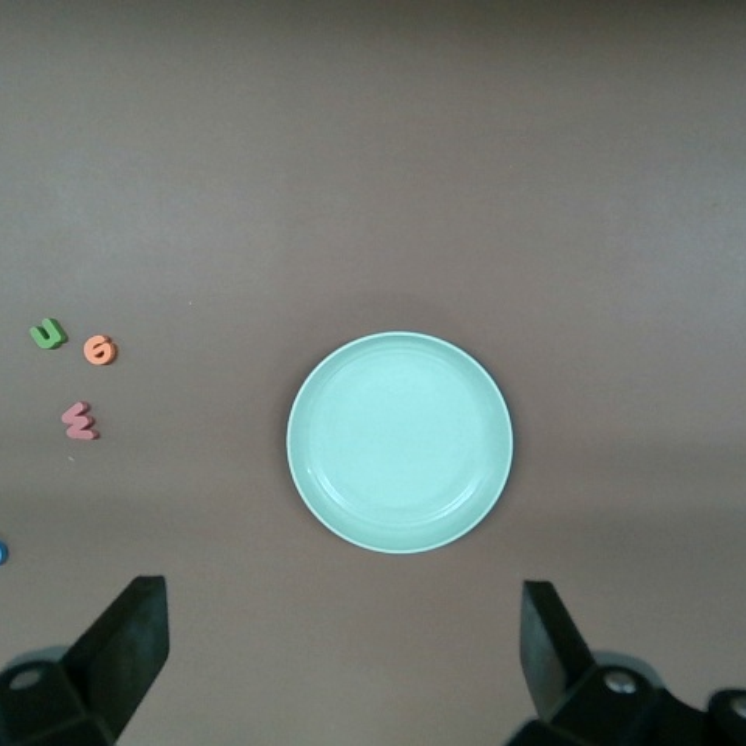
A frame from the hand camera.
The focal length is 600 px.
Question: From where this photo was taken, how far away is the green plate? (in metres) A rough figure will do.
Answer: 0.55

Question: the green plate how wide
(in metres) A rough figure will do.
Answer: 0.20

